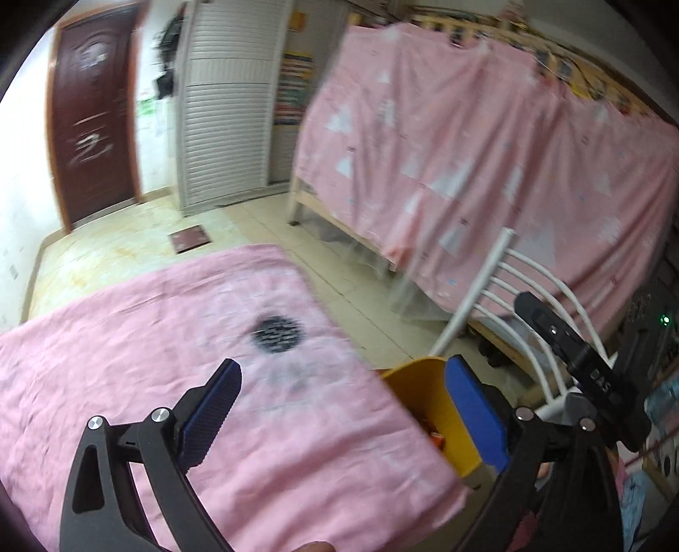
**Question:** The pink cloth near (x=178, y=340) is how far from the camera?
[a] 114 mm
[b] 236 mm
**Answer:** [b]

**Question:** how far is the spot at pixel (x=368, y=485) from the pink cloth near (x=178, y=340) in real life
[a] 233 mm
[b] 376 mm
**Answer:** [a]

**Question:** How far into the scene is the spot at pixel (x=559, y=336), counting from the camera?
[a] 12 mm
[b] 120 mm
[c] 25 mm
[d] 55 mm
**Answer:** [b]

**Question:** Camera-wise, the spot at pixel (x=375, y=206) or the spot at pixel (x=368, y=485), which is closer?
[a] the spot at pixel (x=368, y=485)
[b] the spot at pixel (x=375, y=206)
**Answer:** [a]

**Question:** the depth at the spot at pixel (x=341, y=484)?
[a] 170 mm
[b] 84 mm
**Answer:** [a]

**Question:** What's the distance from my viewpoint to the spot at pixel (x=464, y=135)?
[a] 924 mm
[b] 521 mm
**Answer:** [a]

